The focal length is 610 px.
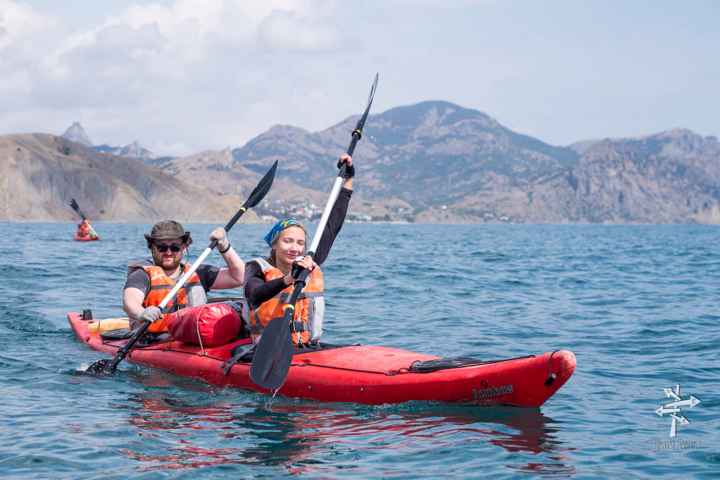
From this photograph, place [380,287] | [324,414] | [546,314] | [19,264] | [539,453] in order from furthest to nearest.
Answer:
[19,264]
[380,287]
[546,314]
[324,414]
[539,453]

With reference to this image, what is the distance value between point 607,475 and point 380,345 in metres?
4.80

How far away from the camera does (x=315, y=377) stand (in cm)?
561

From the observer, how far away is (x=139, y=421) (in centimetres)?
507

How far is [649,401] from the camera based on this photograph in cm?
575

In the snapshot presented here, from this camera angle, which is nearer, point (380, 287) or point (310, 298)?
point (310, 298)

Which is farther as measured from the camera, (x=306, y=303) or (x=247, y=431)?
(x=306, y=303)

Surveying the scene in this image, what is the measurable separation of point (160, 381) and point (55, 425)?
1.72m

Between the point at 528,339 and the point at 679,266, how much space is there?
16389mm

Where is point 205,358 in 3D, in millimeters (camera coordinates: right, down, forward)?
(-1623, 1242, 6430)

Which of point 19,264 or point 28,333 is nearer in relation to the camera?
point 28,333

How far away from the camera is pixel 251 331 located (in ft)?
19.9

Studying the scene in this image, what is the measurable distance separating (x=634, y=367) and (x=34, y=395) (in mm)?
6452

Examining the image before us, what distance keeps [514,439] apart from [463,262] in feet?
62.7

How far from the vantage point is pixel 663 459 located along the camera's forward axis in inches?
168

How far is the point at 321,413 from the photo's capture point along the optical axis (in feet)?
17.3

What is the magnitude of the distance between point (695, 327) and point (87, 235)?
35999 mm

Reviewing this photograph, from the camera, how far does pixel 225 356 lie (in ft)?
20.8

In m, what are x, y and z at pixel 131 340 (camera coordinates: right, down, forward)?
(-2.54, 1.12, 6.80)

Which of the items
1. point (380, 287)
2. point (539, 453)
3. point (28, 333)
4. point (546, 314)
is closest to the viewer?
point (539, 453)

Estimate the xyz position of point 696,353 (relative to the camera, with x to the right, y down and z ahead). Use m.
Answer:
(4.26, 1.44, 7.75)

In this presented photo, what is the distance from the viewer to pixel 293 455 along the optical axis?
4.27 meters

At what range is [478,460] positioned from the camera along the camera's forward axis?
13.7ft
